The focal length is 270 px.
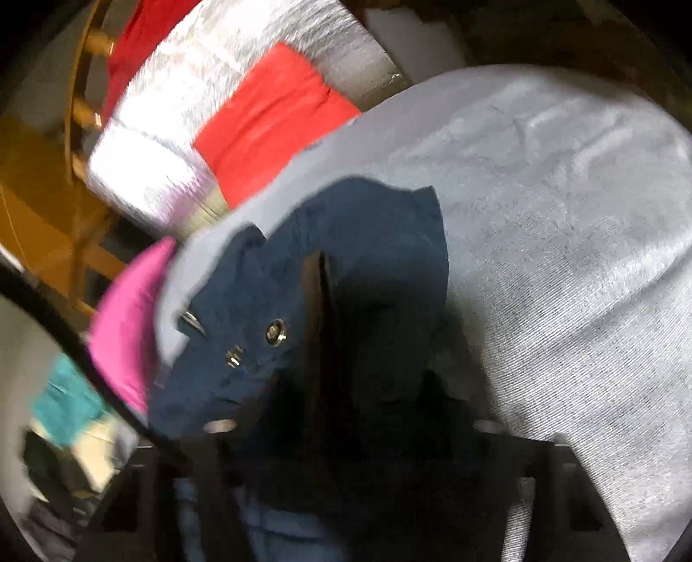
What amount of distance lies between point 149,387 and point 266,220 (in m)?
0.429

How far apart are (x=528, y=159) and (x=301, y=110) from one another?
0.514m

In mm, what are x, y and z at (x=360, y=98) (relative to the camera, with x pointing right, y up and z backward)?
(28, 578, -584)

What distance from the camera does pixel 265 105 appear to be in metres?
0.477

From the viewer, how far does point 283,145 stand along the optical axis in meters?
0.496

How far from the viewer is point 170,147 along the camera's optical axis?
22.81 inches

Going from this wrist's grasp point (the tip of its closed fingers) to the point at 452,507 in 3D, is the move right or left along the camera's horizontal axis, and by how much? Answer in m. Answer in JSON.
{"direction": "right", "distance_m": 0.023}

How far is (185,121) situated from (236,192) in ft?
1.119

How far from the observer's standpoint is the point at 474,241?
144 millimetres

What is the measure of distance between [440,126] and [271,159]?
0.417m

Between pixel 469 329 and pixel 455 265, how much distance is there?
0.041 meters

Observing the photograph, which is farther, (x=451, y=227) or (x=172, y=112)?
(x=172, y=112)

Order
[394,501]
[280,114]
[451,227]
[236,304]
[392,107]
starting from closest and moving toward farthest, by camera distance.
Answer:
[394,501]
[451,227]
[236,304]
[392,107]
[280,114]

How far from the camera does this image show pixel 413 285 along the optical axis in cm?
13.0

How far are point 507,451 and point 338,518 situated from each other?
0.170ft

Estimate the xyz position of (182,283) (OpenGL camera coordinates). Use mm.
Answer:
(-347, 43, -470)

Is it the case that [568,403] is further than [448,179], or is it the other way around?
[448,179]

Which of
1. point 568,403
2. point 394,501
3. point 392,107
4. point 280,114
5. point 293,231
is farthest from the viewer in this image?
point 280,114

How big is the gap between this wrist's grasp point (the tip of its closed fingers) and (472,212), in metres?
0.127

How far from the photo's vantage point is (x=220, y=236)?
0.482 m

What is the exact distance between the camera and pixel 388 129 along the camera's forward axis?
30.0cm

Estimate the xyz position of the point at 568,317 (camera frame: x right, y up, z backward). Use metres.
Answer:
(0.104, -0.006, -0.095)

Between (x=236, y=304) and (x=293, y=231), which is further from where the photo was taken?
(x=236, y=304)

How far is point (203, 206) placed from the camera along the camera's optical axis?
2.570ft

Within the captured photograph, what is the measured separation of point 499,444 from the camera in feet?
0.211

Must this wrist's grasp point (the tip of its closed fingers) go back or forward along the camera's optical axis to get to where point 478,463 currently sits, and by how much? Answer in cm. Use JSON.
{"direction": "back", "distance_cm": 7.1}

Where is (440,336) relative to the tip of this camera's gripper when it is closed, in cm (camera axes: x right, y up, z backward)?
(4.6, 2.0, -0.4)
